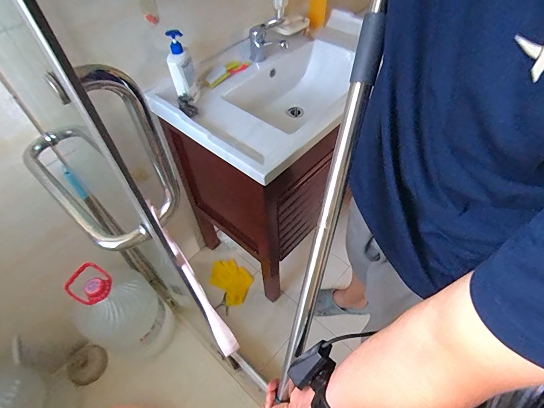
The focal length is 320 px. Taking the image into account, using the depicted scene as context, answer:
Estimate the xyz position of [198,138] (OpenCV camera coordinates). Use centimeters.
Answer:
(-18.7, -16.8, 82.0)

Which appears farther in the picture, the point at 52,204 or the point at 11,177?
the point at 52,204

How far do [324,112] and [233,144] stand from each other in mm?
274

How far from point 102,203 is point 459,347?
3.380ft

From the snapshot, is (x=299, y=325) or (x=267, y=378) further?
(x=267, y=378)

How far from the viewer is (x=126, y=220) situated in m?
1.130

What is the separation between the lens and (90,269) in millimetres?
1017

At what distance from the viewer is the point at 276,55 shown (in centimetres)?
111.1

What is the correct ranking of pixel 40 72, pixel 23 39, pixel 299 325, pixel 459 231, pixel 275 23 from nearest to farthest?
pixel 459 231 < pixel 299 325 < pixel 23 39 < pixel 40 72 < pixel 275 23

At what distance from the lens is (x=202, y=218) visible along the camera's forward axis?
1.323 m

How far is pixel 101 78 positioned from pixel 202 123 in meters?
0.538

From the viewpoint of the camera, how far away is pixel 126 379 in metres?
1.142

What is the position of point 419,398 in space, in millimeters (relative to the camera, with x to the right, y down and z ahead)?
(127, 168, 277)

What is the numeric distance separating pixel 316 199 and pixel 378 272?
1.556 feet

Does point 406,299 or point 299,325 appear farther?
point 406,299

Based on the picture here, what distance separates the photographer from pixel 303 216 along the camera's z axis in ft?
3.643

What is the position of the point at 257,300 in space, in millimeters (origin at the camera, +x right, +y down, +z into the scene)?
(-63, 420, 1410)

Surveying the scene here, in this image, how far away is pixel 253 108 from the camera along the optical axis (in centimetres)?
110.4

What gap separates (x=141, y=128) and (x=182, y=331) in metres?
1.031

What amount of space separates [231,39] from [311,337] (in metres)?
1.135

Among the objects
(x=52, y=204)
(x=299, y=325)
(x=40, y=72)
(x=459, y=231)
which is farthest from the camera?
(x=52, y=204)

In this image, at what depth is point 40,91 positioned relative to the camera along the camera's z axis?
0.808 meters

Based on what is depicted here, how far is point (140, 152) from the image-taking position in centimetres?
108.1
